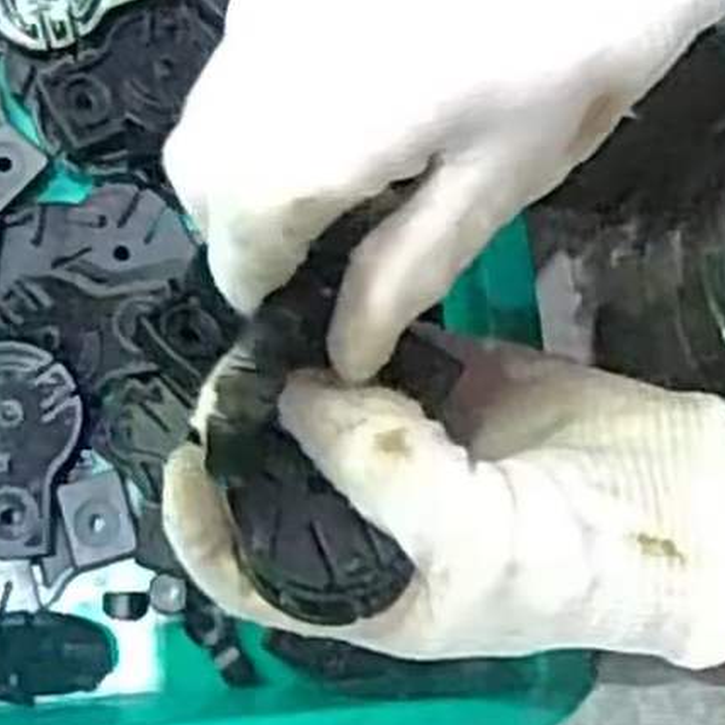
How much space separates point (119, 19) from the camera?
16.17 inches

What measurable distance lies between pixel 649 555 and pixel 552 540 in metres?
0.021

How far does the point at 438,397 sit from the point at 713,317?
0.372 meters

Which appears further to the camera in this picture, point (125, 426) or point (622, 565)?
point (125, 426)

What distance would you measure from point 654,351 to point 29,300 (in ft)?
1.197

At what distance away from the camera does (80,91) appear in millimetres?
401

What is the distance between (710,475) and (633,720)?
2.31 inches

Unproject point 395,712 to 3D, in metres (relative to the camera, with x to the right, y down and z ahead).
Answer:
(0.008, 0.087, 0.330)

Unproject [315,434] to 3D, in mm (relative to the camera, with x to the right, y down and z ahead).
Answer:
(-10, 16, 282)

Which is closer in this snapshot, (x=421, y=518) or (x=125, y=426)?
(x=421, y=518)

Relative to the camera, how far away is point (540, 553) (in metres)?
0.280

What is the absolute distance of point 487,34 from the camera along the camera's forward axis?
0.850 ft

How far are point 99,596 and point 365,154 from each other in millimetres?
199

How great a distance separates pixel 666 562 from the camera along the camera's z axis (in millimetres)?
285

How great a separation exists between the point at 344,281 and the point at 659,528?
0.279 ft

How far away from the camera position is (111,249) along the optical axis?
15.69 inches

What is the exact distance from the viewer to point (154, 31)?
41.1 cm

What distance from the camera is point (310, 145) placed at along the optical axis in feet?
0.826

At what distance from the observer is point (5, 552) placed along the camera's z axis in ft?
1.251

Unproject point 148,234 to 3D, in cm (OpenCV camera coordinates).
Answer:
(-6.6, -4.0, 39.8)
